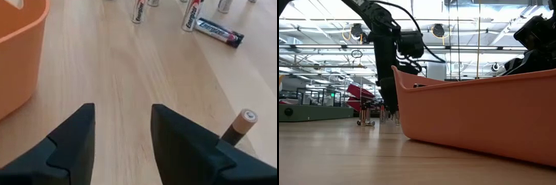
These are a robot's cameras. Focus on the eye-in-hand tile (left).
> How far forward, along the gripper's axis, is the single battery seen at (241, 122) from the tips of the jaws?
4.9 cm in the pointing direction.
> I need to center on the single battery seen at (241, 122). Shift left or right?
From what I can see, right.
